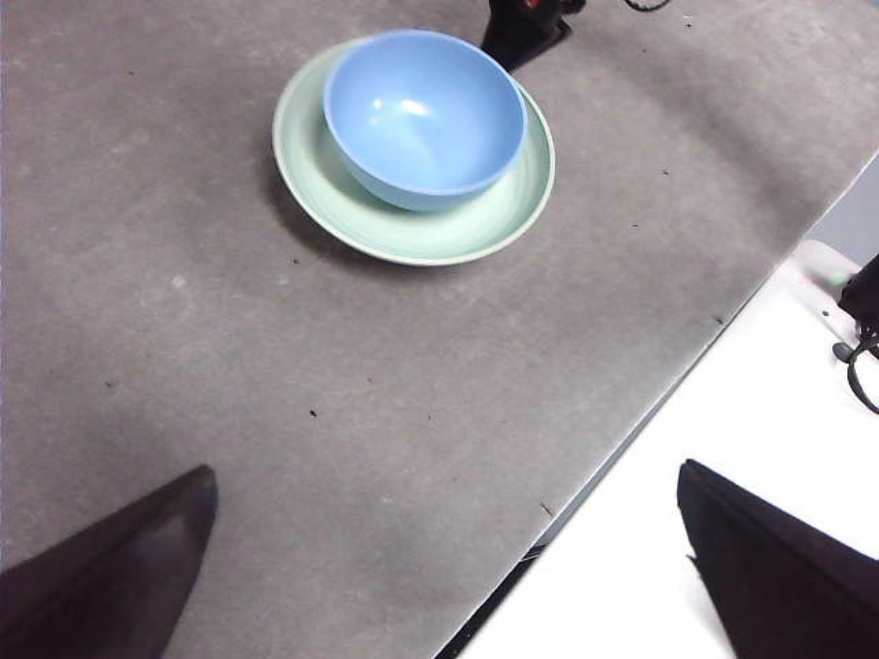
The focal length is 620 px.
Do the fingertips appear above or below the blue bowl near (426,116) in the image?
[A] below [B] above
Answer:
A
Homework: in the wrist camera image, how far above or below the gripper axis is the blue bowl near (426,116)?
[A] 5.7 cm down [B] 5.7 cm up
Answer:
B
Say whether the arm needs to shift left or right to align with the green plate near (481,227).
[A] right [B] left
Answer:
A
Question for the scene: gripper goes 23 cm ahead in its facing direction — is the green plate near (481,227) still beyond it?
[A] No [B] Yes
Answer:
B
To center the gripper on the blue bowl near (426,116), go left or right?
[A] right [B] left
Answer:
B
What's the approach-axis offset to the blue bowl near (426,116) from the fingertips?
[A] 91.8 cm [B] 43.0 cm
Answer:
B
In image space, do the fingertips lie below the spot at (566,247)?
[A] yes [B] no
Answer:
A
